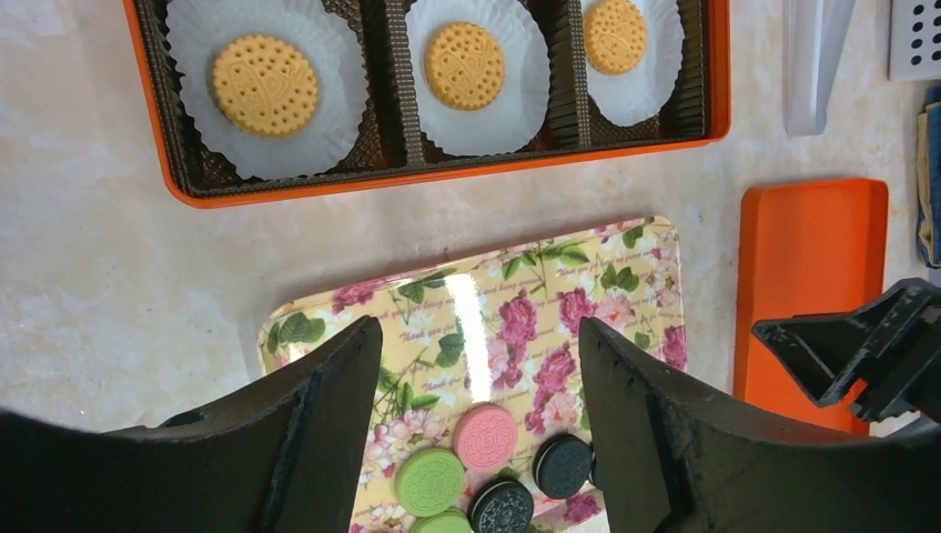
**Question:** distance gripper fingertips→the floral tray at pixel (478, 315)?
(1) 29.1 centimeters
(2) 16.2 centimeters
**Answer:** 2

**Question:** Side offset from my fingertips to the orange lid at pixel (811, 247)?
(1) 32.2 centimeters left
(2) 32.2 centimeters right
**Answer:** 2

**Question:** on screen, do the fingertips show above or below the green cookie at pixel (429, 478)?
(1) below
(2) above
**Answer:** 2

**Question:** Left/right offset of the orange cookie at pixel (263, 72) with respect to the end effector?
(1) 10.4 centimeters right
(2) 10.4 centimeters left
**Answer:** 2

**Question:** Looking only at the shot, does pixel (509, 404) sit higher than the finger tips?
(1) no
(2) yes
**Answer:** 1

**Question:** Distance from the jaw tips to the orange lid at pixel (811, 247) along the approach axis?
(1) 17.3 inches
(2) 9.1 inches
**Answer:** 2

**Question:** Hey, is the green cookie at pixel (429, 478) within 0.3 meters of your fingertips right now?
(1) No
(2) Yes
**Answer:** 2

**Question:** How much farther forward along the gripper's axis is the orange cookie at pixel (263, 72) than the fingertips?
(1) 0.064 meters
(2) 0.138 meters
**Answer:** 2

